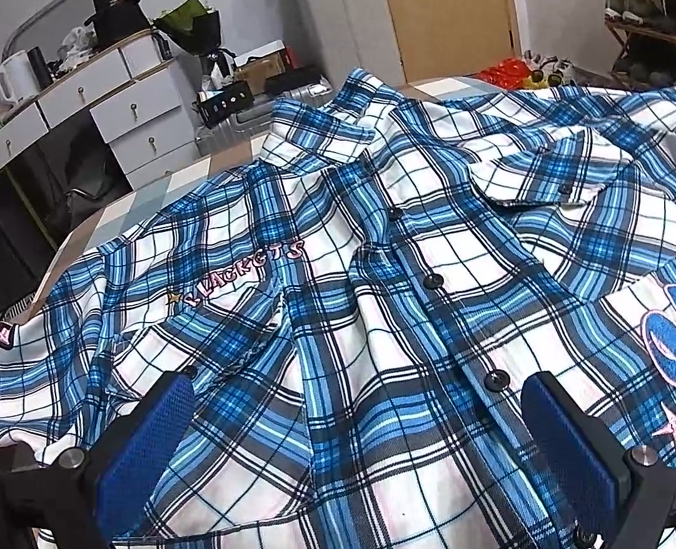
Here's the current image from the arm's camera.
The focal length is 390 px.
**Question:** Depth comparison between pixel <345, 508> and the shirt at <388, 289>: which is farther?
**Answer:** The shirt at <388, 289>.

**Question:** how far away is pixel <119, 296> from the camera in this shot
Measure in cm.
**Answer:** 24.2 cm.

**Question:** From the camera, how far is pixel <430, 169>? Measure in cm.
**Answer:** 22.7 cm.

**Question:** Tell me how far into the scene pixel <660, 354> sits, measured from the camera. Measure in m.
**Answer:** 0.118 m.

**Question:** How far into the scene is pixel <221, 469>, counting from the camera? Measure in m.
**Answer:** 0.139 m.

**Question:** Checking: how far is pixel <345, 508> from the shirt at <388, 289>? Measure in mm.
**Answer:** 100 mm.

